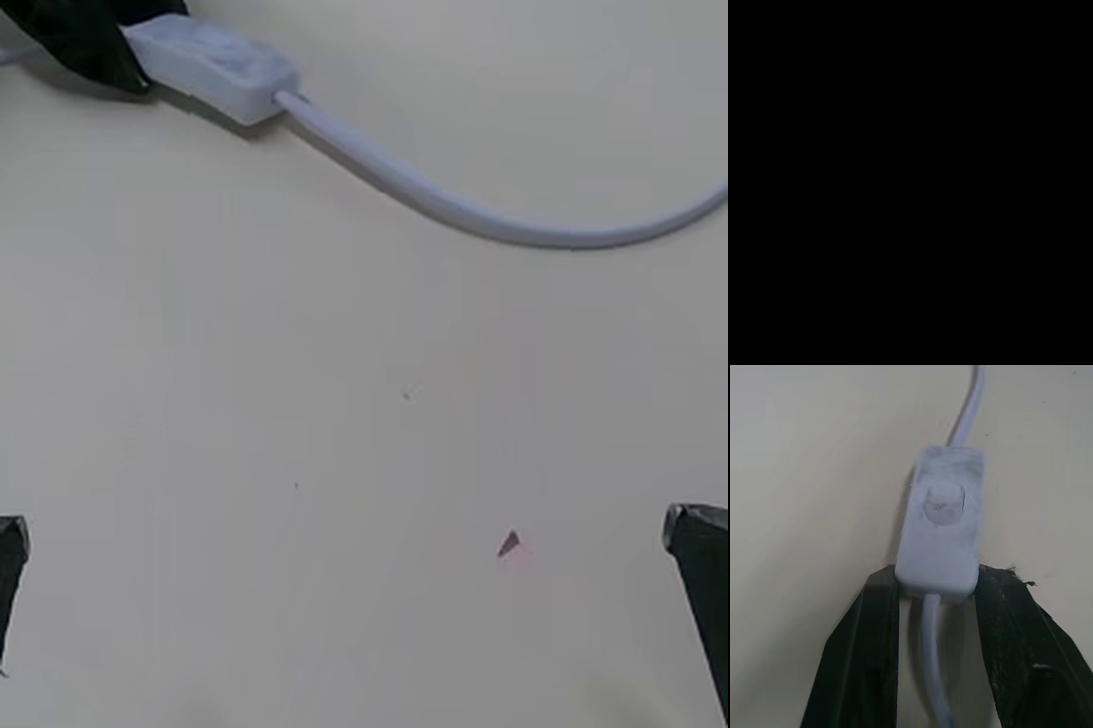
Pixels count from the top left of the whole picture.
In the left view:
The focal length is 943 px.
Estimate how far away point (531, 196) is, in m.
0.268
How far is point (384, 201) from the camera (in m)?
0.272
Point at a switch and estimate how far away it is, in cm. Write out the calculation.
Position in the image: (213, 61)
Edge pixels: (192, 99), (228, 28)
Size in pixels = sqrt((228 - 192)^2 + (99 - 28)^2) = 80 px
Real size ≈ 2.6 cm
Distance from the camera = focal length * real size / size in pixels = 943 * 2.6 / 80 = 30.6 cm
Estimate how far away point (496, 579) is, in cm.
19.6
